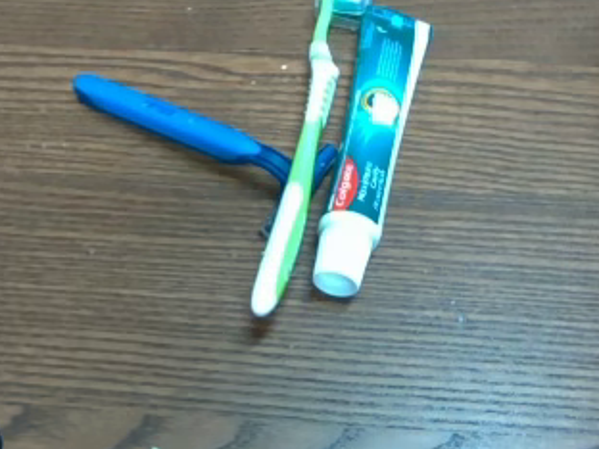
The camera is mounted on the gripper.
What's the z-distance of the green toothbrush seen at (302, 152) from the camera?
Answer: Estimated at 22.5 cm.
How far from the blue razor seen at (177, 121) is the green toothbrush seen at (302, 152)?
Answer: Approximately 5.0 cm.
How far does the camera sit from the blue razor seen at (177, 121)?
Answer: 23.7 cm or so.
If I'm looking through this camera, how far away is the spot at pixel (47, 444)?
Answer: 18.8 cm, roughly.
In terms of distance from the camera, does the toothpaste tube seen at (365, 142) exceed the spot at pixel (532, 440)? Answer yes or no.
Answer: yes
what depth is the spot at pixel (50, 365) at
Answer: Estimated at 20.1 cm.
